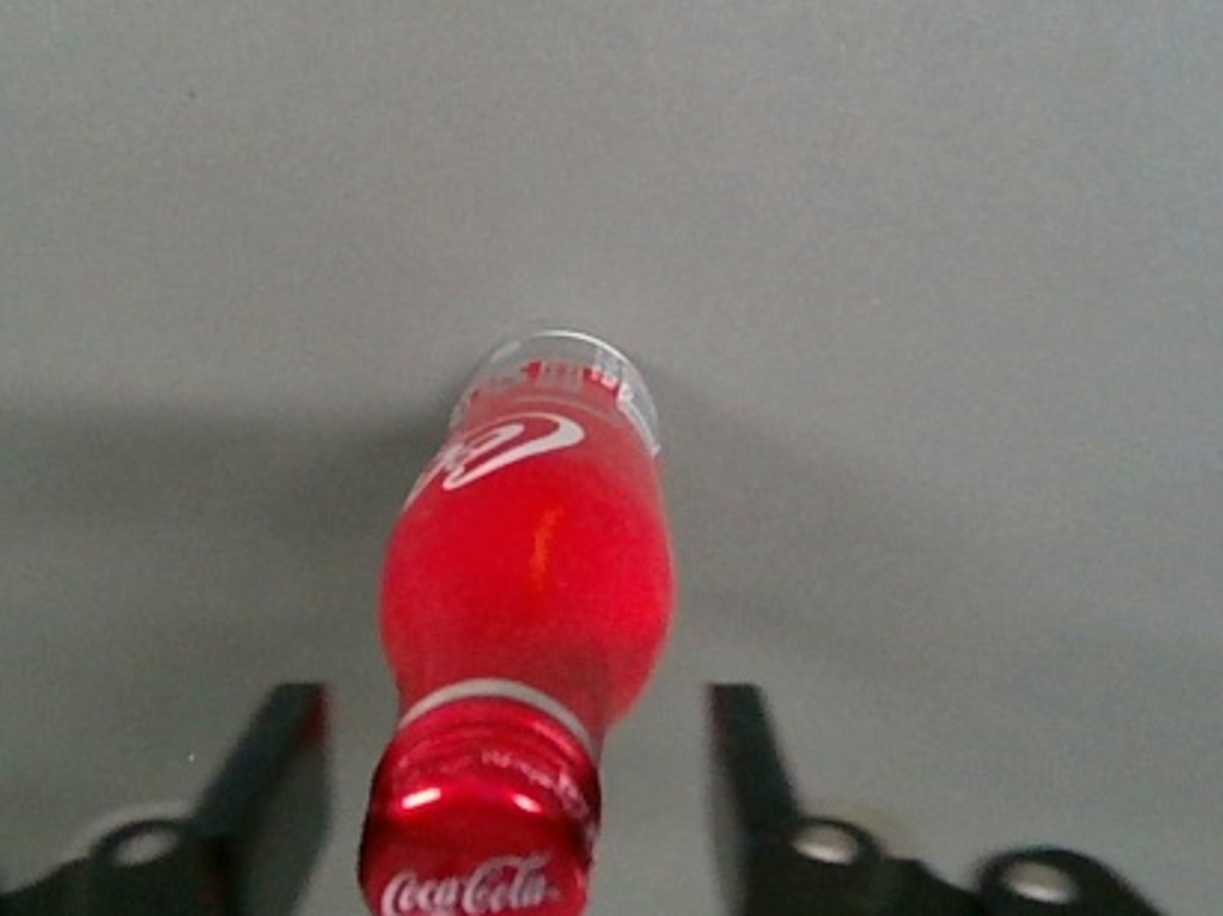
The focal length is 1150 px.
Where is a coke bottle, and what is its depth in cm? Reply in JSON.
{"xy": [513, 629], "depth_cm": 15.9}
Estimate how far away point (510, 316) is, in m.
0.302
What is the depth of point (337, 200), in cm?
29.6
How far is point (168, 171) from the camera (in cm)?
29.5
